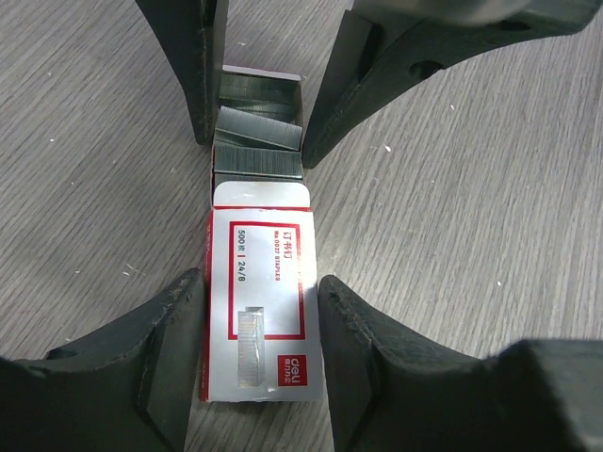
What's the camera depth reading for the point at (151,217)? Measure in millimeters. No need to be exact. 153 mm
Let me know the depth of the point at (38,95). Measure in millimeters. No need to be exact. 158 mm
depth from camera for the point at (397,205)
Measure in millimeters. No need to be exact. 187 mm
What is the distance between the camera and the point at (53,44)? Measure in millimeters. No need to be exact. 168 mm
